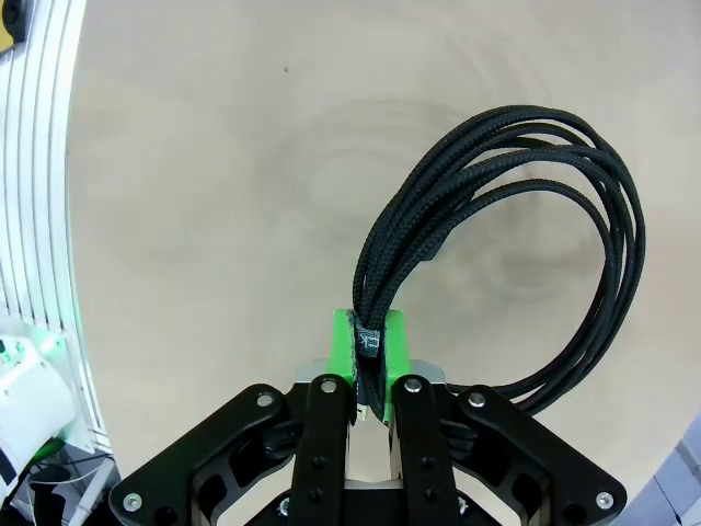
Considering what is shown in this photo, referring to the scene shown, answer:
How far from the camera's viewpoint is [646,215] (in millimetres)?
210

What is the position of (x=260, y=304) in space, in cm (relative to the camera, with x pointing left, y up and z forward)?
(5.7, -1.9, 23.9)

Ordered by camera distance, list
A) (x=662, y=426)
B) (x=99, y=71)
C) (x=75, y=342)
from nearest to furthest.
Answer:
(x=99, y=71), (x=662, y=426), (x=75, y=342)

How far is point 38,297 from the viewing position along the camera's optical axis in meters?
0.41

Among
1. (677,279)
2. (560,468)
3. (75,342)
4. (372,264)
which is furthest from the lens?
(75,342)

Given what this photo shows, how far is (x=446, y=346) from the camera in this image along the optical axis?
0.25 metres

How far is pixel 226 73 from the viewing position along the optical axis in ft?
0.62

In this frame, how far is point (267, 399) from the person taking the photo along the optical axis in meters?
0.10

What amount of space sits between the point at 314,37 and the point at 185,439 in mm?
190

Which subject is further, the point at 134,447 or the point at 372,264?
the point at 134,447

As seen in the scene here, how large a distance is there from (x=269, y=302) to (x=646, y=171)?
25.8 cm

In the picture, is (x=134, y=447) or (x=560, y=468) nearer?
(x=560, y=468)

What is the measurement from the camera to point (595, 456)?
29.5 cm

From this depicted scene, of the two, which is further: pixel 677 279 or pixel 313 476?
pixel 677 279

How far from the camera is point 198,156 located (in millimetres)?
205

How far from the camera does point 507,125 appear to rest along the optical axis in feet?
0.42

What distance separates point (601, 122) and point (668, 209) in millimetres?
85

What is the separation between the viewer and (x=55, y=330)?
16.61 inches

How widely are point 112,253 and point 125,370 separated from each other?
98mm

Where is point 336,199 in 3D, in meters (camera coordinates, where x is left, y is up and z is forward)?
(0.009, 0.040, 0.214)

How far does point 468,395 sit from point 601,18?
22.7cm

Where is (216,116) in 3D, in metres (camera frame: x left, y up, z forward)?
(0.075, 0.086, 0.197)

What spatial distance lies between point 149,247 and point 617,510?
0.846 feet
